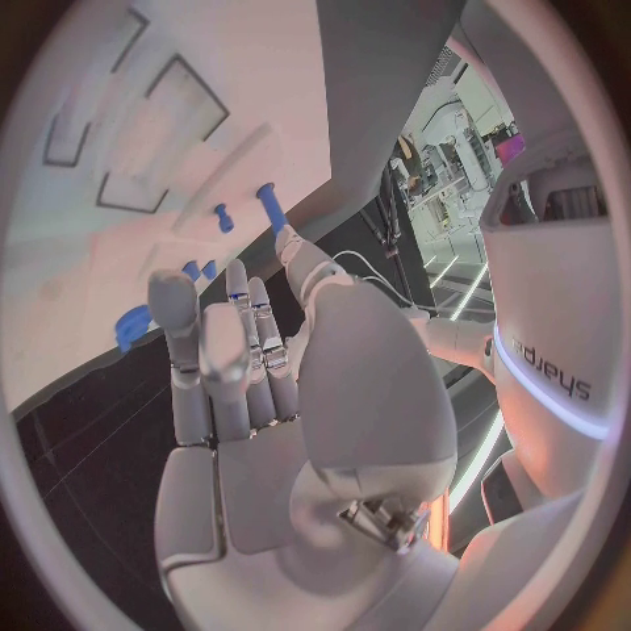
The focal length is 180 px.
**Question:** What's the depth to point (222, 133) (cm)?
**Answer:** Somewhere near 8.0 cm.

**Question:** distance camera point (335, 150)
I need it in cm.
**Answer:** About 17.9 cm from the camera.

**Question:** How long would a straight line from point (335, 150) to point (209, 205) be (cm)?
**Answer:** Best guess: 15.4 cm.

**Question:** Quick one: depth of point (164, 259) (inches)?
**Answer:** 5.5 in from the camera.

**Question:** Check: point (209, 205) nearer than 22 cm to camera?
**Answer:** Yes

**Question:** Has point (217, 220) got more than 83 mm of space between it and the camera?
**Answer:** Yes

